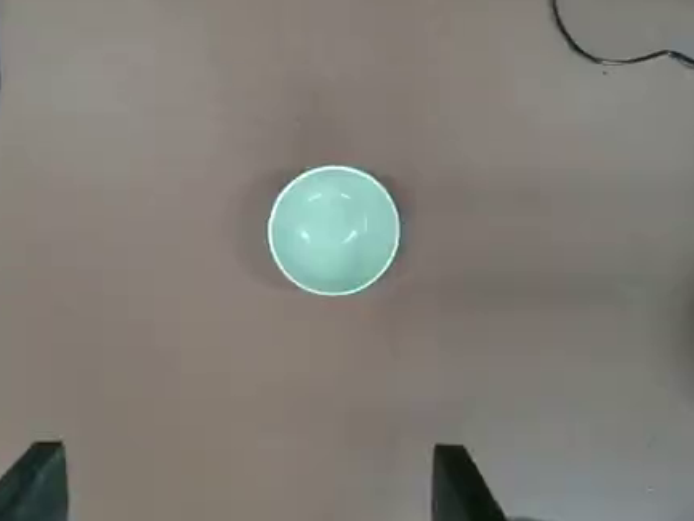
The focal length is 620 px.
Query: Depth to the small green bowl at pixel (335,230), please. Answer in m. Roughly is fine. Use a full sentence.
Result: Looking through the camera, the small green bowl at pixel (335,230) is about 0.61 m away.
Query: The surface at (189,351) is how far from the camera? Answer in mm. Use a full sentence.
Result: The surface at (189,351) has a depth from the camera of 637 mm.
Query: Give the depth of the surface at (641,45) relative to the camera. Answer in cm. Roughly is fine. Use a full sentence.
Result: In this image, the depth of the surface at (641,45) is roughly 62 cm.
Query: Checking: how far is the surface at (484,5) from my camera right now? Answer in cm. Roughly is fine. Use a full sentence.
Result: The camera sees the surface at (484,5) at a depth of 60 cm.
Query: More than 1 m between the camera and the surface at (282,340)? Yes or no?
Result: no
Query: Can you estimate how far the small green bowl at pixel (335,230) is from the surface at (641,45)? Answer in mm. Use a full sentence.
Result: The Euclidean distance from the surface at (641,45) to the small green bowl at pixel (335,230) measures 342 mm.
